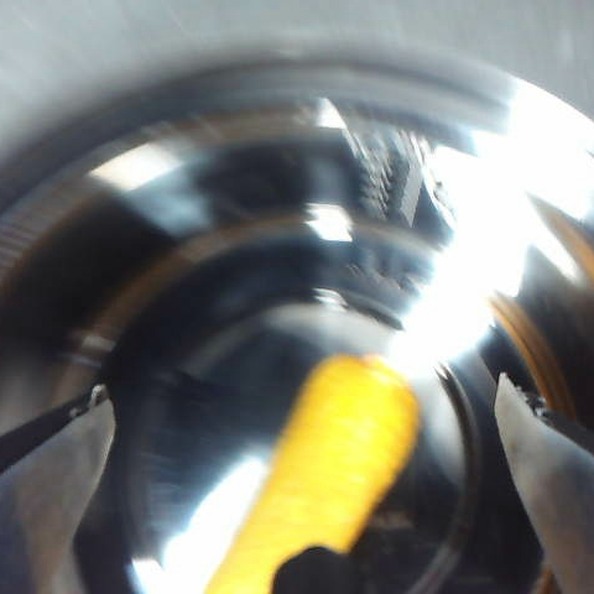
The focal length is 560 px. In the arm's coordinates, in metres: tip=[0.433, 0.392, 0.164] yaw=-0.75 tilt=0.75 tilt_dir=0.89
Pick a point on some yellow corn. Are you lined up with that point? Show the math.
Yellow corn: at (331, 484)
Going straight down, the gripper lands at: (316, 431)
Gap right in the picture ≈ 0.004 m
Gap up in the picture ≈ -0.016 m
Picture right, in the arm's axes = (cos(yaw), sin(yaw)) = (cos(-0.75), sin(-0.75)) = (0.732, -0.682)
Picture up, in the arm's axes = (-sin(yaw), cos(yaw)) = (0.682, 0.732)
Move = gap right × picture right + gap up × picture up = 0.004 × (0.732, -0.682) + (-0.016) × (0.682, 0.732) = (-0.008, -0.014) m
New position = tip + move = (0.433, 0.392) + (-0.008, -0.014) = (0.425, 0.378) m
Length of the move = √((-0.008)² + (-0.014)²) = 0.016 m
Lined up (within 0.02 m)? 0.016 < 0.02, so yes
